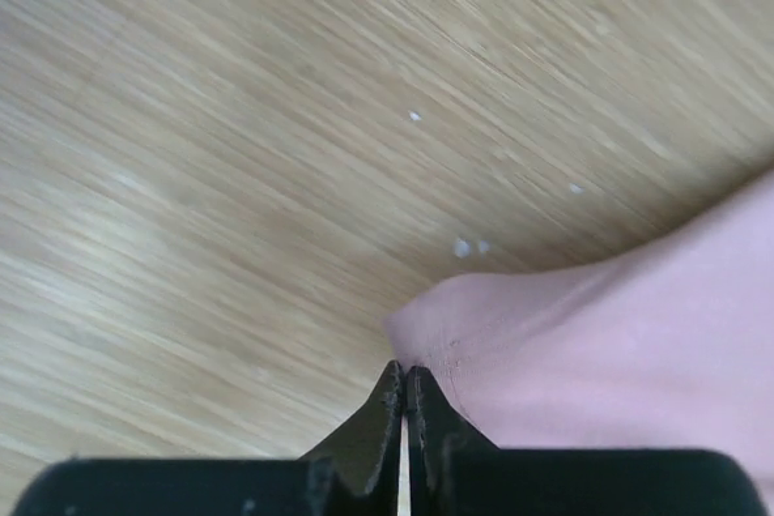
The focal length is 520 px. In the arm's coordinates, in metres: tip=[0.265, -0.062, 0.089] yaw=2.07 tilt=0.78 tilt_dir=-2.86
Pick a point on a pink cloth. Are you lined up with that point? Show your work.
Pink cloth: pixel (689, 340)
Going straight down, the gripper lands at: (371, 335)
Offset right in the picture ~ 0.153 m
Offset up in the picture ~ -0.006 m
Picture right, in the arm's axes = (cos(yaw), sin(yaw)) = (cos(2.07), sin(2.07)) = (-0.479, 0.878)
Picture up, in the arm's axes = (-sin(yaw), cos(yaw)) = (-0.878, -0.479)
Move = offset right * picture right + offset up * picture up = 0.153 * (-0.479, 0.878) + (-0.006) * (-0.878, -0.479) = (-0.068, 0.137) m
Target = tip + move = (0.265, -0.062) + (-0.068, 0.137) = (0.197, 0.075) m
Distance to move = sqrt((-0.068)**2 + 0.137**2) = 0.153 m
Lined up (within 0.02 m)? 0.153 >= 0.02, so no
